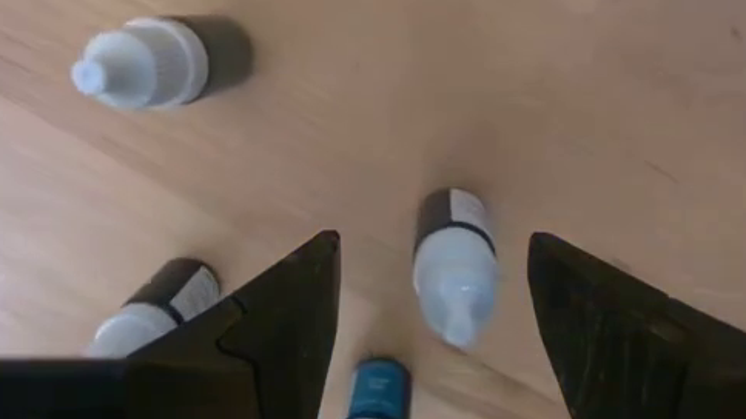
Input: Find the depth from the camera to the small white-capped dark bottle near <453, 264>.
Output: Its depth is about 10.4 centimetres.
